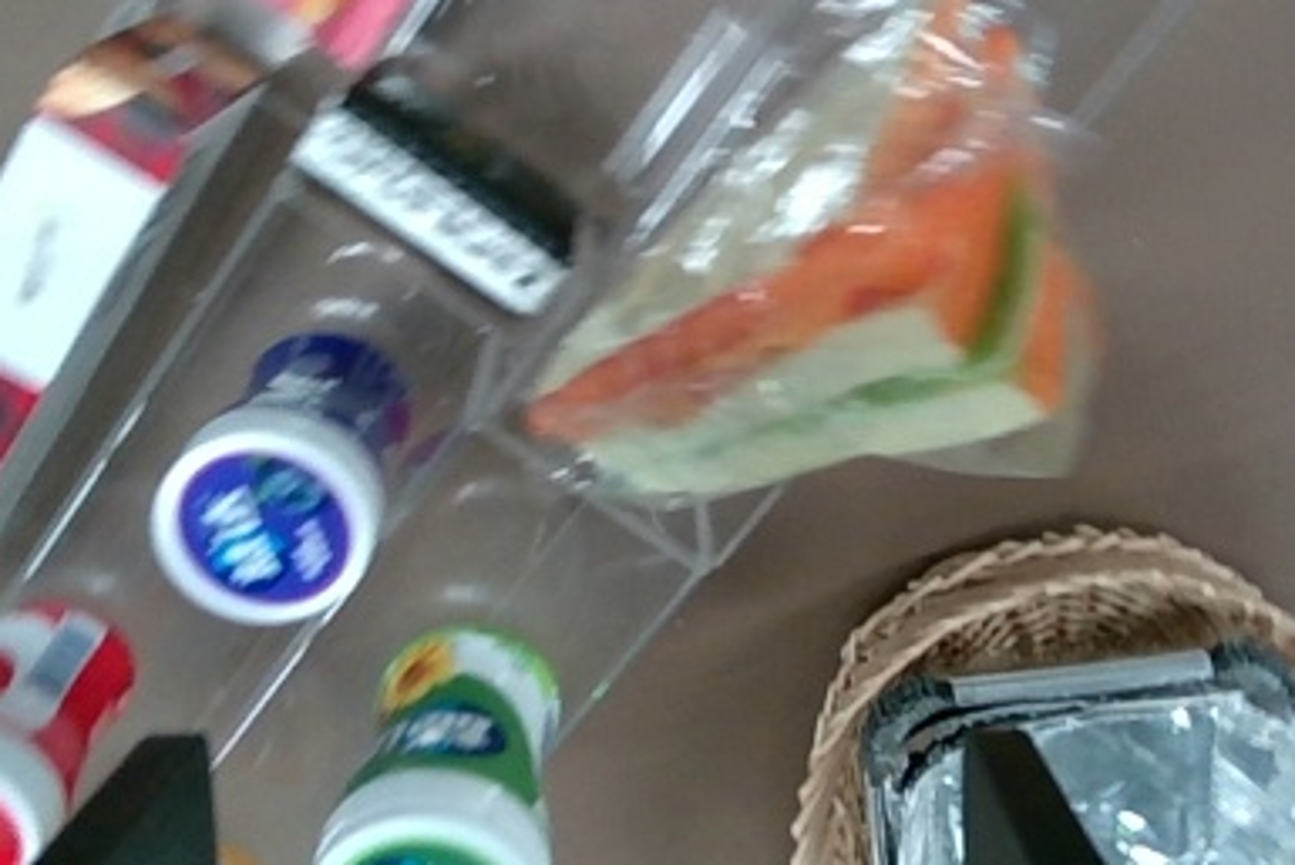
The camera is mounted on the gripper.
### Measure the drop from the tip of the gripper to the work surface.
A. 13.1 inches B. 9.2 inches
A

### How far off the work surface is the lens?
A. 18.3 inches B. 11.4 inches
A

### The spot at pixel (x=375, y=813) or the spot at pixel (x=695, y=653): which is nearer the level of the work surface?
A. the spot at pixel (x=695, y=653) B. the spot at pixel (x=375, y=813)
A

